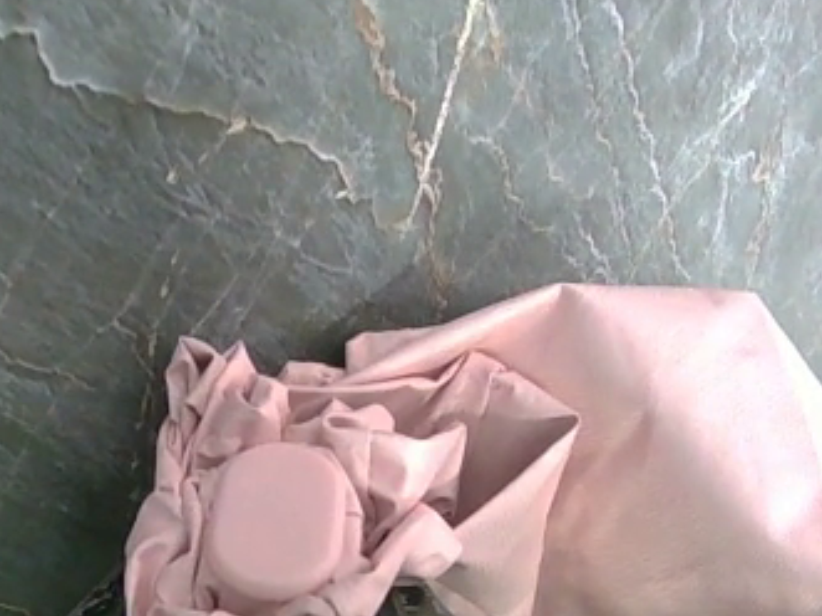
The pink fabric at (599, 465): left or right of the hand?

Easy: right.

